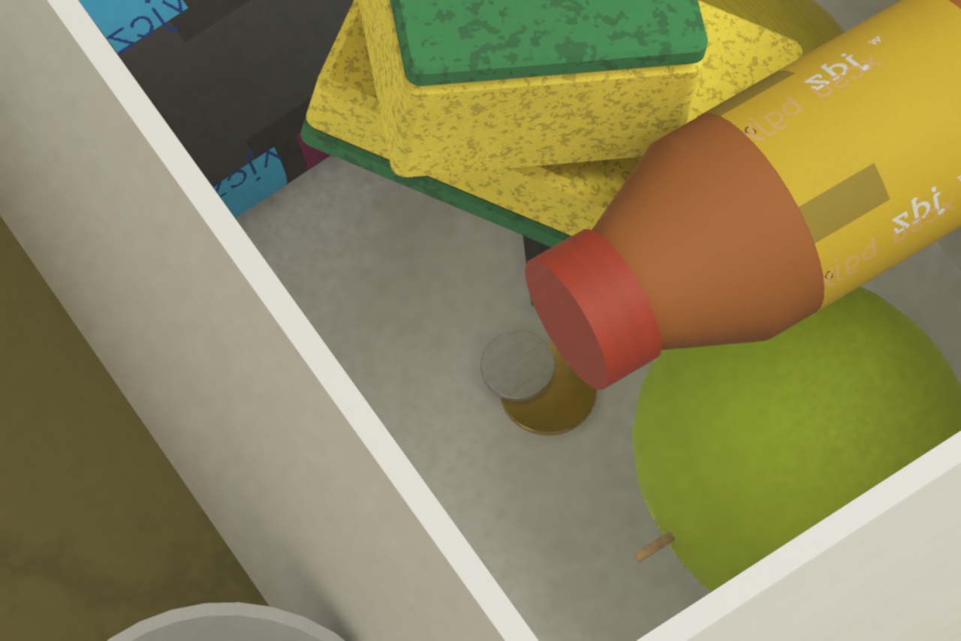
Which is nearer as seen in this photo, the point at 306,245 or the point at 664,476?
the point at 664,476

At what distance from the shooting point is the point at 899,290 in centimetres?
91.9

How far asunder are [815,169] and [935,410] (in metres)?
0.129

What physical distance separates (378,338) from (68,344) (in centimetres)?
7.9

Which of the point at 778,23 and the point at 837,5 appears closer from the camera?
the point at 778,23

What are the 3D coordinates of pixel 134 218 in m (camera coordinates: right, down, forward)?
(-0.073, -0.021, 0.755)

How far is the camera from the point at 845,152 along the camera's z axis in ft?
2.350

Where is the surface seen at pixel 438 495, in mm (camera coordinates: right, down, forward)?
(-10, 44, 896)

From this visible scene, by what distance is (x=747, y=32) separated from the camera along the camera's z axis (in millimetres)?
786

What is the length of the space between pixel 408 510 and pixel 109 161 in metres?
0.123

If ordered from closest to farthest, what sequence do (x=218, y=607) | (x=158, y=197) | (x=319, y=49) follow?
1. (x=158, y=197)
2. (x=218, y=607)
3. (x=319, y=49)

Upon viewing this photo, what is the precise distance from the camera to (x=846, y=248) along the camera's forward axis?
719mm

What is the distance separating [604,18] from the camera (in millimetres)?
724

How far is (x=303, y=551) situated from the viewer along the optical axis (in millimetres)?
796

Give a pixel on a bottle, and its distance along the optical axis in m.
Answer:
(769, 201), 0.711 m

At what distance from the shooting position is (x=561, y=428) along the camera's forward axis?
0.902m

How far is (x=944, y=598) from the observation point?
0.745 metres
